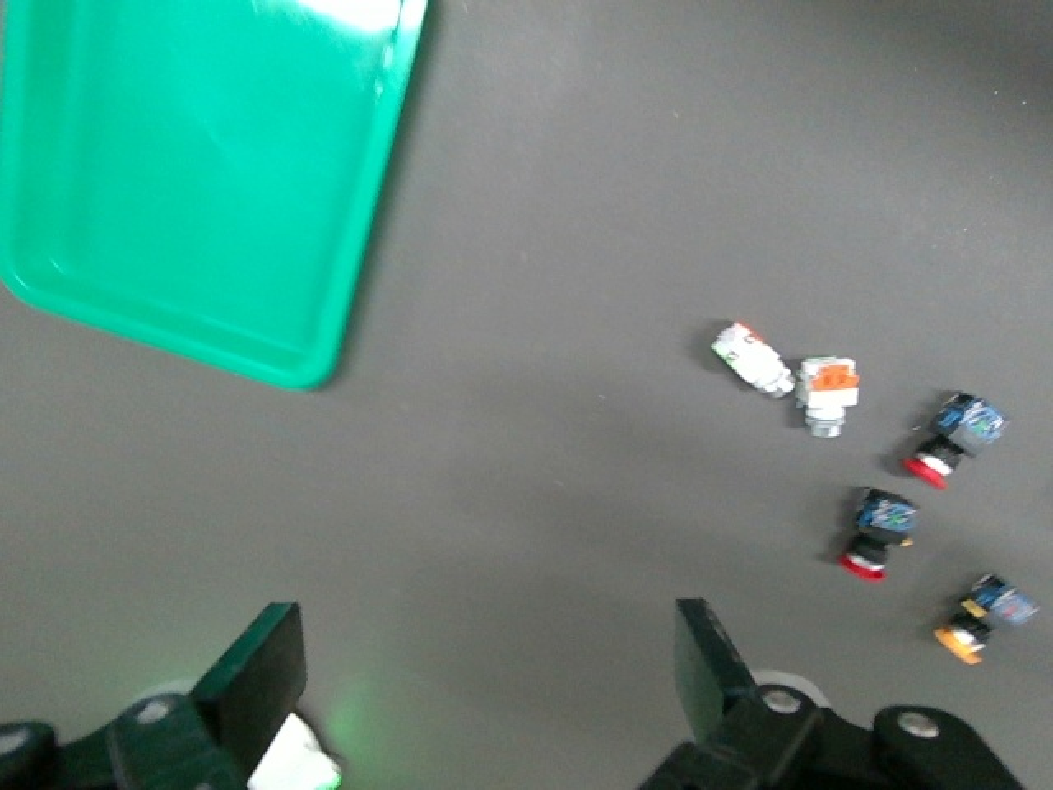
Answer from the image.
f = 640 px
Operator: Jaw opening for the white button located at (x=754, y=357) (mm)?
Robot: About 33 millimeters.
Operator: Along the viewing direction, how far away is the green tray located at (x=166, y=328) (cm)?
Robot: The green tray located at (x=166, y=328) sits about 50.1 centimeters away.
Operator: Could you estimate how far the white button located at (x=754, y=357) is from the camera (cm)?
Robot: 48.1 centimeters or so.
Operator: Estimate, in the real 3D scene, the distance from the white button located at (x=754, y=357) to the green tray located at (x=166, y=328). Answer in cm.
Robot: They're about 45.8 centimeters apart.
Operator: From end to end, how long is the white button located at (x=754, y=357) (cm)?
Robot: Roughly 7.4 centimeters.
